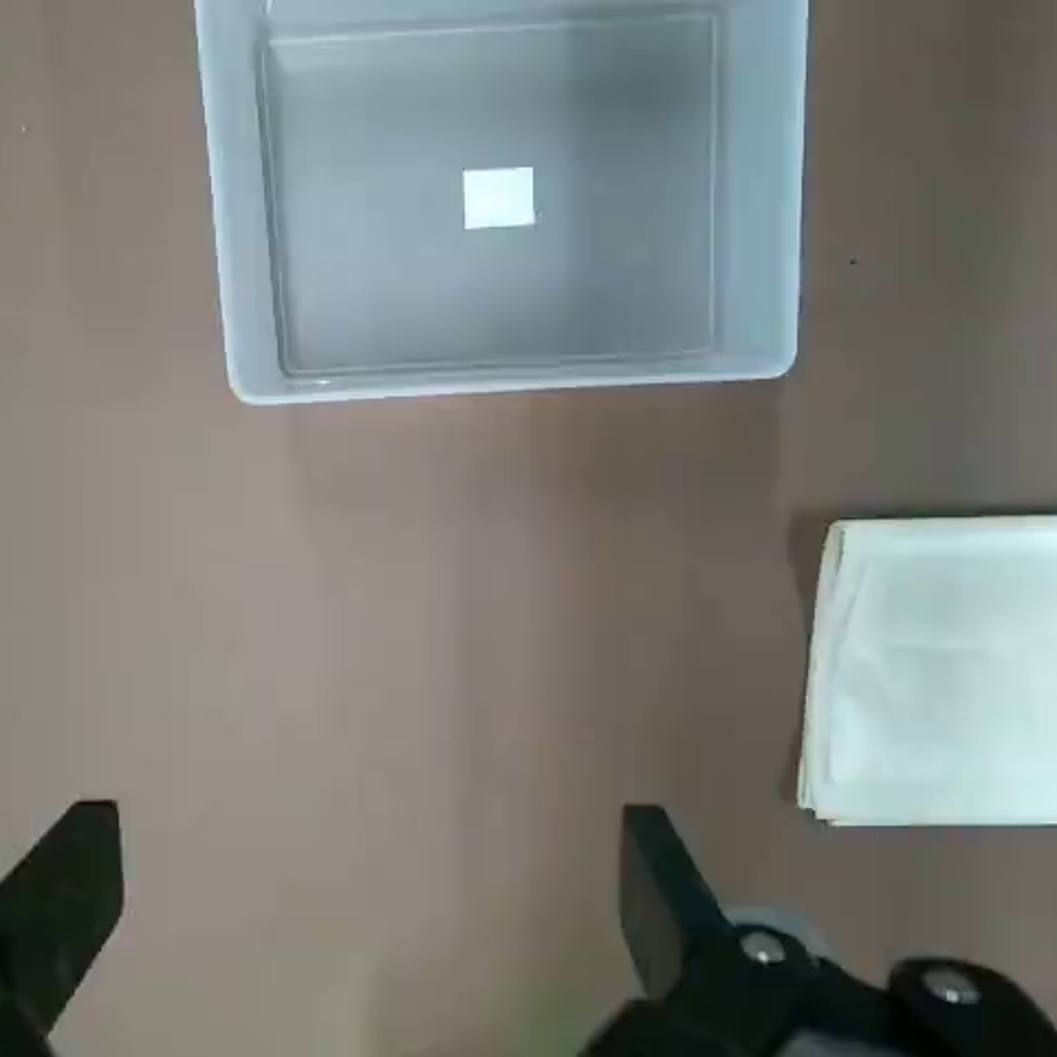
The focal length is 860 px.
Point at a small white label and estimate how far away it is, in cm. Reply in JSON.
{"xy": [498, 197], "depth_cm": 56.0}
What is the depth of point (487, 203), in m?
0.561
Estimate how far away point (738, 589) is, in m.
0.605
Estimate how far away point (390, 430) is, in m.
0.588
